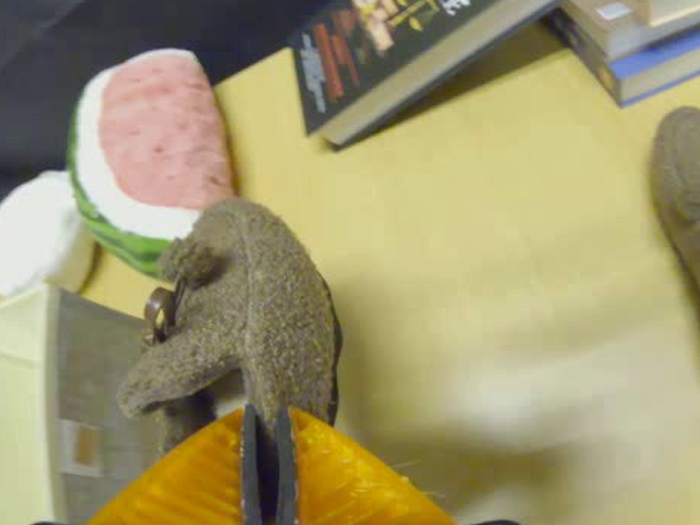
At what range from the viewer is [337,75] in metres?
0.43

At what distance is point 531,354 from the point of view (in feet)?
1.02

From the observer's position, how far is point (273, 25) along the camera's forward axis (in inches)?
24.39

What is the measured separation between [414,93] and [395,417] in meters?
0.29

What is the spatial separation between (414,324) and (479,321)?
0.05 meters

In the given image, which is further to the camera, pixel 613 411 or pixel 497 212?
pixel 497 212

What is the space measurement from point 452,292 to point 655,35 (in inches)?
10.93

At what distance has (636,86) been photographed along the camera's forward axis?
1.060 ft

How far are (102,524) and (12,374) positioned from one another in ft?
1.36

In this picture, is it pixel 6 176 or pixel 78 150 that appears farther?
pixel 6 176

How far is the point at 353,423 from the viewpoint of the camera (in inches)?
13.37

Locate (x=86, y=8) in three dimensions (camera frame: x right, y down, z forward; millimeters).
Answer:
(-356, -390, 512)

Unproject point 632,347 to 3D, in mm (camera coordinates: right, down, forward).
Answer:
(186, 70, 280)

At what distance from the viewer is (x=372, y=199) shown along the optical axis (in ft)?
1.37

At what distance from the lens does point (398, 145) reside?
0.43 m

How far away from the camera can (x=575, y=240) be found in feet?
1.08

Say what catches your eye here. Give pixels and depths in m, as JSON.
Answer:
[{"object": "counter", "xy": [519, 248], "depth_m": 0.347}, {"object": "open storage box", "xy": [16, 423], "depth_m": 0.359}]

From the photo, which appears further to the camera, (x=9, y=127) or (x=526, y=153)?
(x=9, y=127)
